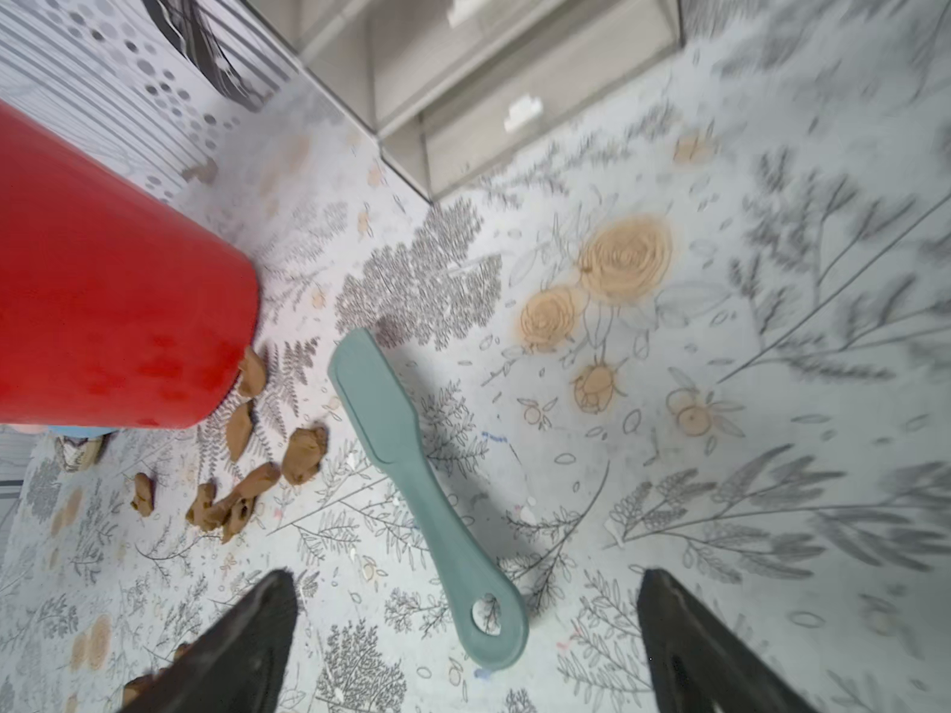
State the lateral offset of the red bucket at pixel (76,307) with respect to the gripper tips. Use cm. No need to be exact. Format: JSON Count left as positive.
Answer: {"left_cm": 23}
Teleop check — nudging the hand 10 cm forward, would it still be short of the red bucket at pixel (76,307)? Format: JSON
Answer: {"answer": true}
